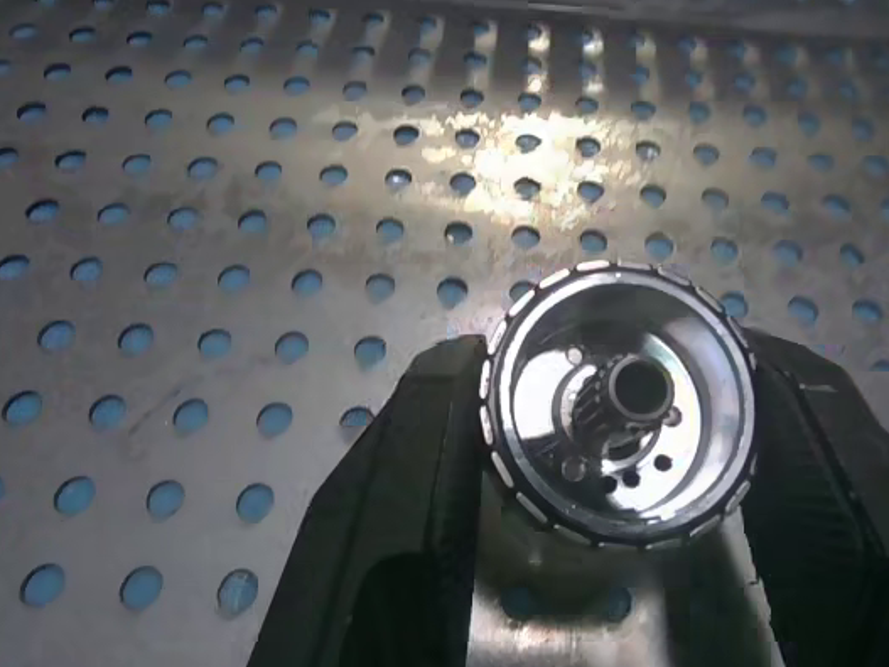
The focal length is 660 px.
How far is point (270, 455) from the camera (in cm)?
12.2
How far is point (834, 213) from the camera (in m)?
0.165
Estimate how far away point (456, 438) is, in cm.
7.8
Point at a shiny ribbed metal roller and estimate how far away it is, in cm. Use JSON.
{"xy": [616, 390], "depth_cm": 8.5}
